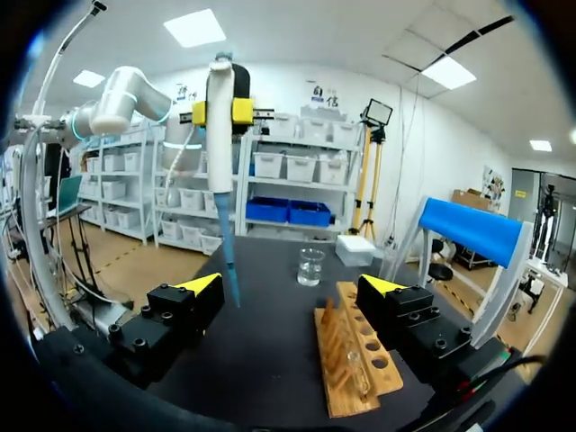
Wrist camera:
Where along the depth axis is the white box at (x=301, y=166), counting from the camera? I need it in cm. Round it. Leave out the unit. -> 175
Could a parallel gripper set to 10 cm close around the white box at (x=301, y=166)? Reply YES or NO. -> NO.
